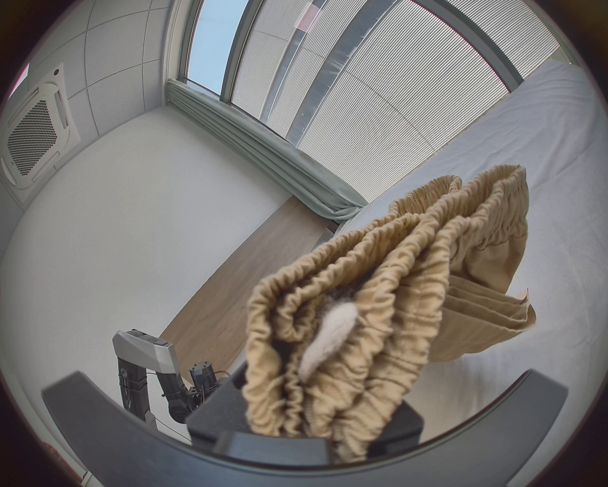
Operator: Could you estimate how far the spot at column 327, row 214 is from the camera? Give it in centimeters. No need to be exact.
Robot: 127 cm from the camera.
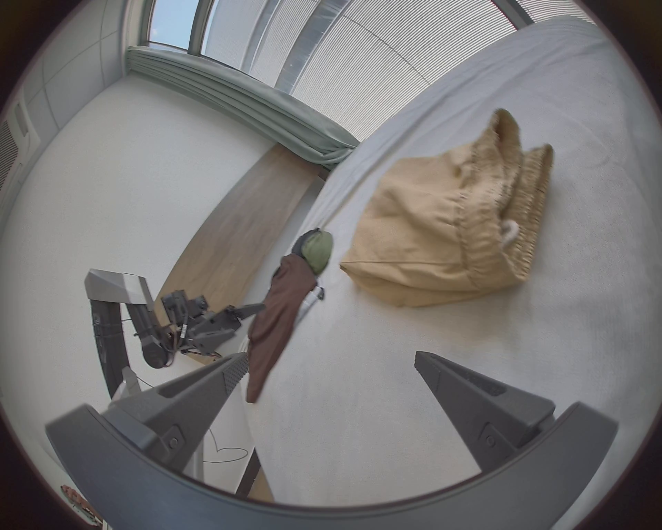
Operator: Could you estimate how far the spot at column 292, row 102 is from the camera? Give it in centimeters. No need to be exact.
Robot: 90 cm from the camera.
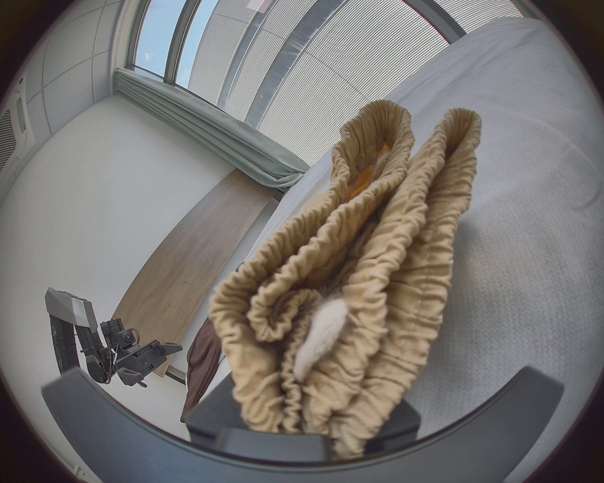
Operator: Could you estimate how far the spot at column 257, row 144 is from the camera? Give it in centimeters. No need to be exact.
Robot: 104 cm from the camera.
